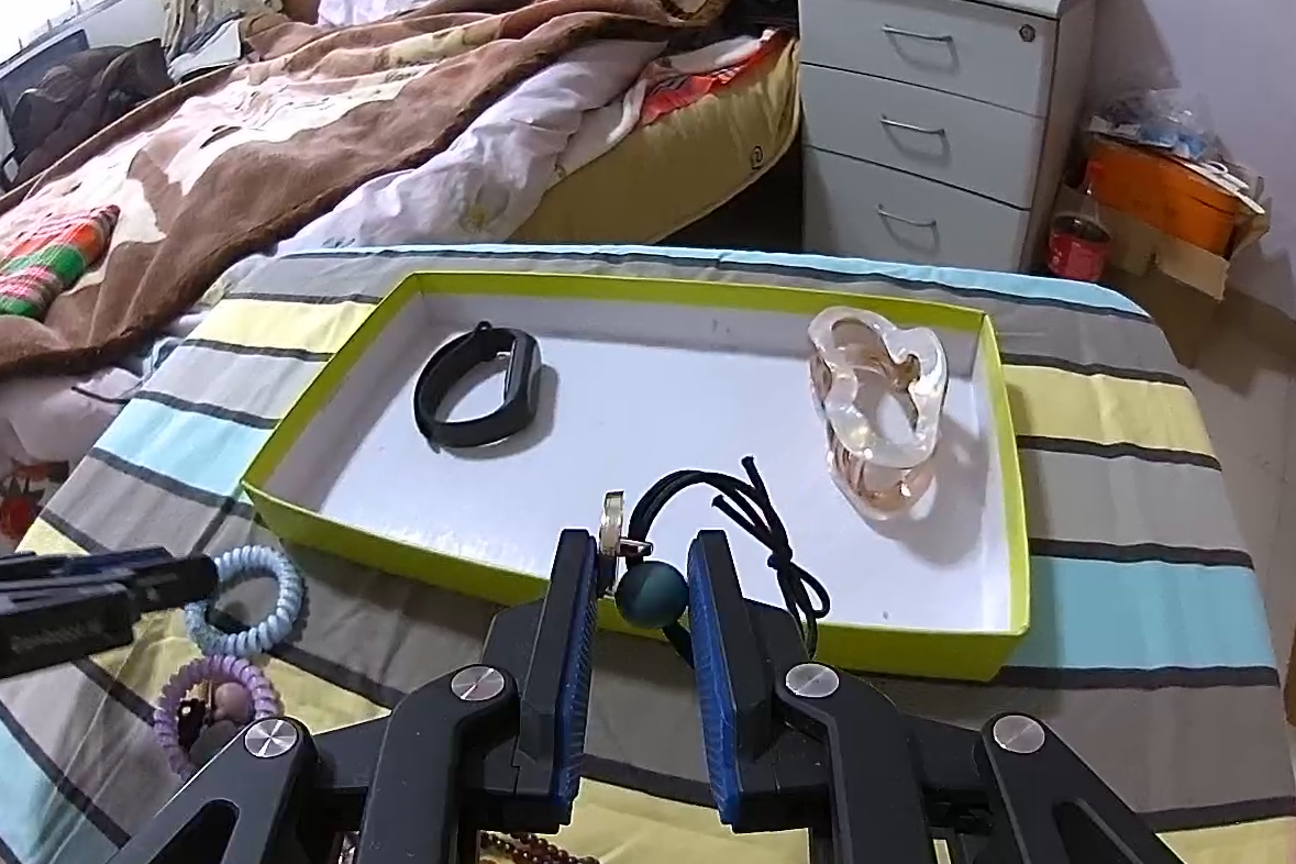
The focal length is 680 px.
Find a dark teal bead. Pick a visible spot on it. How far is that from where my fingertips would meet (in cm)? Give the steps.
Where the fingertips would meet: pixel (641, 570), depth ≈ 12.9 cm
Dark teal bead: pixel (650, 595), depth ≈ 11.4 cm
Ahead = object depth − fingertip depth = 11.4 − 12.9 = -1.5 cm
Right of the fingertips ≈ 0.1 cm
Down from the fingertips ≈ 0.0 cm
Total distance = √(ahead² + right² + down²) = √((-1.5)² + 0.1² + 0.0²) = 1.5 cm
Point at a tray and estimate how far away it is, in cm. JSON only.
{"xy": [662, 376], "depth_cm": 29.7}
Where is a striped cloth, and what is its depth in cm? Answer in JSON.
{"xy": [1144, 660], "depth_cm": 16.5}
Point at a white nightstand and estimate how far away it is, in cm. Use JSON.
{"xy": [943, 78], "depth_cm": 78.6}
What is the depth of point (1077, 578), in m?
0.20
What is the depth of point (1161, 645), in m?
0.17
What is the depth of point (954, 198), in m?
0.88
